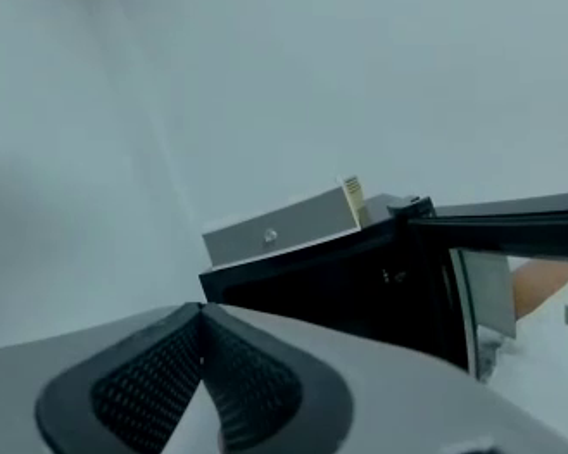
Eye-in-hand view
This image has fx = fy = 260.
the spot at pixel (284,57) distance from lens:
66.9 cm.
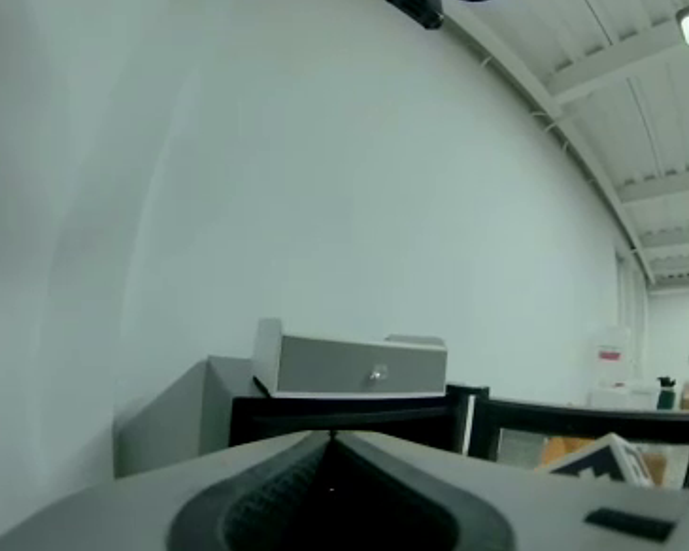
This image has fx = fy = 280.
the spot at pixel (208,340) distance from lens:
55.3 cm.
